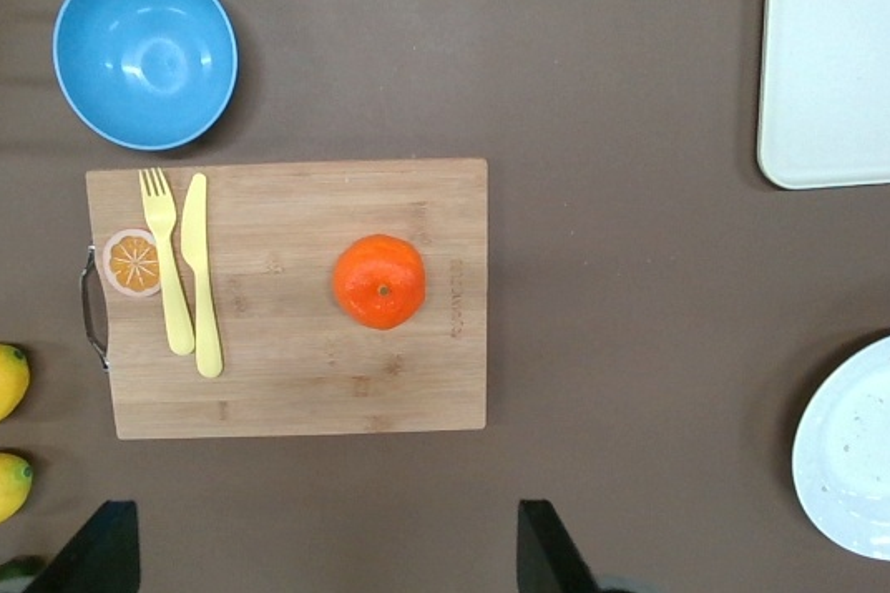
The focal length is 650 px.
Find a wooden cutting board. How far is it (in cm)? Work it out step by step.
Position in the image: (308, 372)
Endpoints: (107, 304), (486, 293)
Apparent size = √((486 − 107)² + (304 − 293)²) = 379 px
Actual size ≈ 32.2 cm
Distance = focal length × actual size ÷ apparent size = 650 × 32.2 ÷ 379 = 55.2 cm
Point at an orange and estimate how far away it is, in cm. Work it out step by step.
Position in the image: (377, 276)
Endpoints: (348, 247), (414, 313)
Apparent size = √((414 − 348)² + (313 − 247)²) = 93 px
Actual size ≈ 7.2 cm
Distance = focal length × actual size ÷ apparent size = 650 × 7.2 ÷ 93 = 50.3 cm
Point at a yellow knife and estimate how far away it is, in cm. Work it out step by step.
Position in the image: (193, 218)
Endpoints: (191, 180), (208, 375)
Apparent size = √((208 − 191)² + (375 − 180)²) = 196 px
Actual size ≈ 16.7 cm
Distance = focal length × actual size ÷ apparent size = 650 × 16.7 ÷ 196 = 55.4 cm
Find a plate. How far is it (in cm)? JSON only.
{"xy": [847, 431], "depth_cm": 58.2}
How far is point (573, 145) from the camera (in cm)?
53.7
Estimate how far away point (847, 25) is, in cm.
51.8
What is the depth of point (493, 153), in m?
0.537
